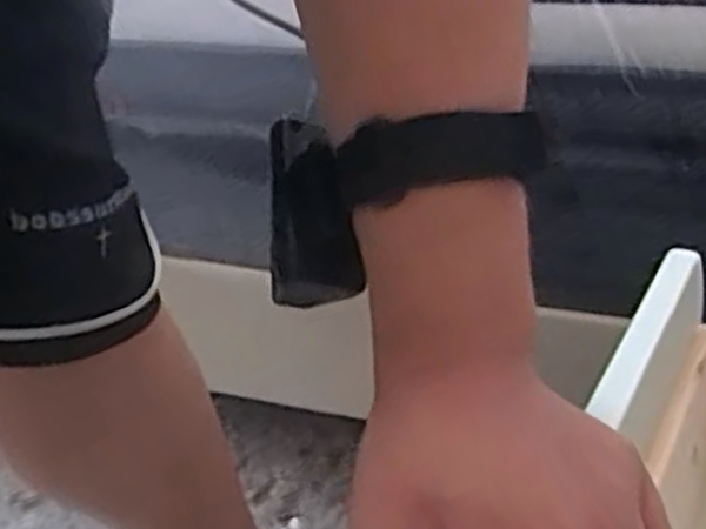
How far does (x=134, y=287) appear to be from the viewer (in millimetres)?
593

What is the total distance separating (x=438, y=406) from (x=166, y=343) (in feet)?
1.264

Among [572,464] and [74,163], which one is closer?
[572,464]

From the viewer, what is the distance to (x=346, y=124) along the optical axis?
32.5 cm

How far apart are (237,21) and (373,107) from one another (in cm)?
58.0

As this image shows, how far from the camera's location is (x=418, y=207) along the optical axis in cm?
30.8

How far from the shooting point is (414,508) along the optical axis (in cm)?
28.4

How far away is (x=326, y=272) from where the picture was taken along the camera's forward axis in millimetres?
352

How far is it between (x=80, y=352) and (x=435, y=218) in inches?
12.76

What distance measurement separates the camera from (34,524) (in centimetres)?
106.9

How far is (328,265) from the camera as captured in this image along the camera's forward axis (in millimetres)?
352

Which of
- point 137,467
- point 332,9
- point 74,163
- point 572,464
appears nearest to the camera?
point 572,464

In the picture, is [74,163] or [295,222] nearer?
[295,222]

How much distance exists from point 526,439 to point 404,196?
0.295 feet

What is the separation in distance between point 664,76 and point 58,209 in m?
0.405

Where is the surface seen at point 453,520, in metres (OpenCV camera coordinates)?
(0.031, 0.078, 0.280)

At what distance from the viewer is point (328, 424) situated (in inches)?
43.62

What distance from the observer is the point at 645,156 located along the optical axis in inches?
26.33

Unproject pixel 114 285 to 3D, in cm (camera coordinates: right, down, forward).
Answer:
(-13.4, 1.2, 58.1)

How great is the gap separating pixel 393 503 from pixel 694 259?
0.265 meters

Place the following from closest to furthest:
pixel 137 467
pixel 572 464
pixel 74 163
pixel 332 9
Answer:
pixel 572 464 → pixel 332 9 → pixel 74 163 → pixel 137 467

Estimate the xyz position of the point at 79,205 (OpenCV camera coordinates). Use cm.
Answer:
(-13.6, -3.0, 51.4)
